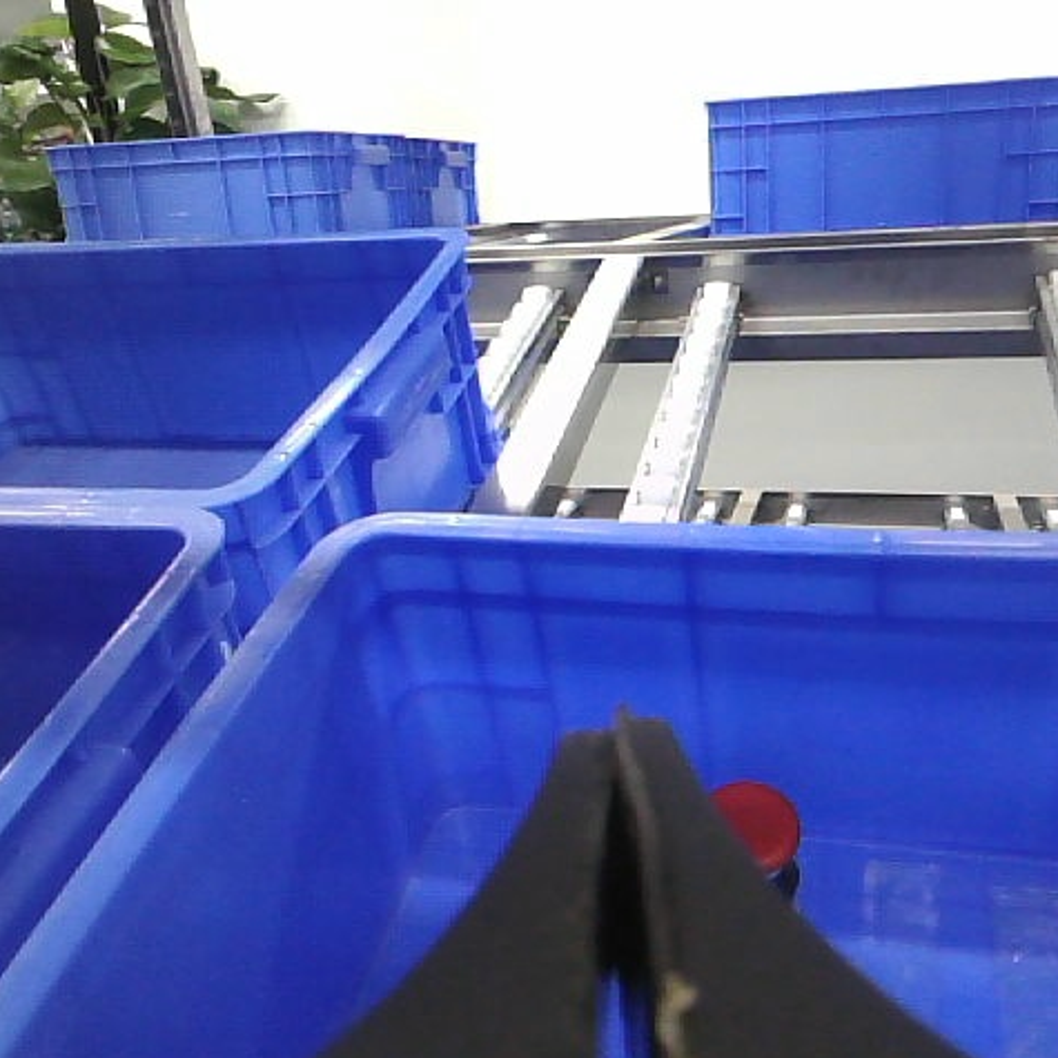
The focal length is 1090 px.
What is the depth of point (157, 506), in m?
0.47
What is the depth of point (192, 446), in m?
0.84
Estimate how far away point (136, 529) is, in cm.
46.0
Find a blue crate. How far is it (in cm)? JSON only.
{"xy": [941, 154], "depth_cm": 133.2}
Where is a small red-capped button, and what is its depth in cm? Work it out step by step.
Location: (751, 807)
Edges: (737, 782), (794, 859)
Apparent size = √((794 - 737)² + (859 - 782)²) = 96 px
Physical size ≈ 3.4 cm
Distance from the camera = focal length · physical size / apparent size = 1090 · 3.4 / 96 = 38.6 cm
